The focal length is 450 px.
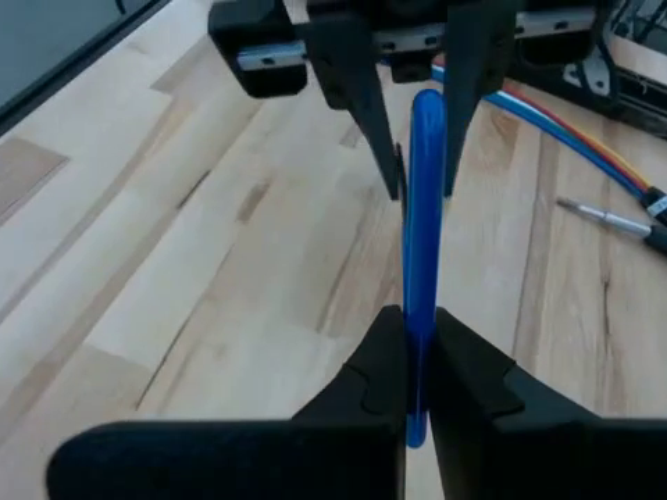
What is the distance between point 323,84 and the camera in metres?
0.218

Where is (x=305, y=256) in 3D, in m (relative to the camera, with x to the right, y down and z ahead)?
(-0.019, 0.004, 0.316)

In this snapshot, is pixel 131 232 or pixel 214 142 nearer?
pixel 131 232

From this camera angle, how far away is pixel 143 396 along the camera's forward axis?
0.255 m

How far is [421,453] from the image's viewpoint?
10.00 inches

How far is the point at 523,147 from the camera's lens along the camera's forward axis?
411 millimetres

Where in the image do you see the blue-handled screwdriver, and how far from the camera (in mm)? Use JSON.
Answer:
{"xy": [424, 209], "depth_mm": 81}

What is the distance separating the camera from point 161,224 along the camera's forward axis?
316 mm

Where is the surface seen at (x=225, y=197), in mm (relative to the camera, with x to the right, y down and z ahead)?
(-77, -38, 334)

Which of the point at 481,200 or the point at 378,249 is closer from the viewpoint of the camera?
the point at 378,249

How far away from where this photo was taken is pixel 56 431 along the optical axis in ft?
0.791

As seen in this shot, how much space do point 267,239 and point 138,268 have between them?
0.273ft

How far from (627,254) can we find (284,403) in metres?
0.304

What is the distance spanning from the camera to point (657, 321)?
324 millimetres

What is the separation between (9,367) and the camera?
256 mm

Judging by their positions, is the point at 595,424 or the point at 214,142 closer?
the point at 595,424

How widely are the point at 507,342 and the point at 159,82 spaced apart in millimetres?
345

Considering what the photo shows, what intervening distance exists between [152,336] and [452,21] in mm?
231
